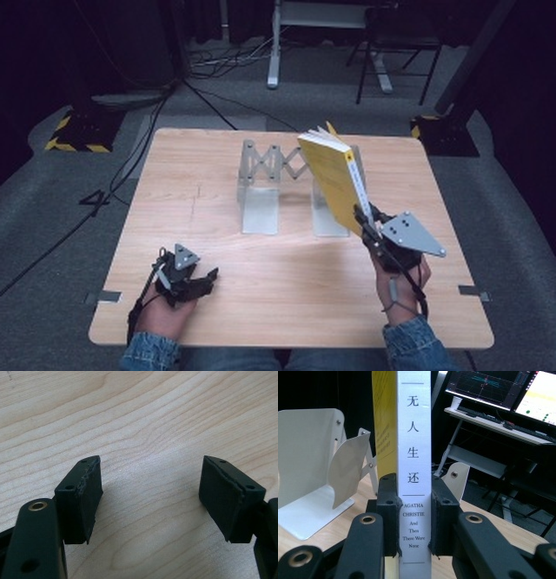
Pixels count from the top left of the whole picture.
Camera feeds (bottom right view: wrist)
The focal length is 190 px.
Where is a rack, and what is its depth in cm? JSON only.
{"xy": [307, 471], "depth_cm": 35.4}
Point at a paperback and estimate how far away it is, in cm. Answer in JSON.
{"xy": [413, 457], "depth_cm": 8.0}
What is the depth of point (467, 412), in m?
1.602
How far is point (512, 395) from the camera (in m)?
1.624
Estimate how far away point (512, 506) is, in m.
1.874
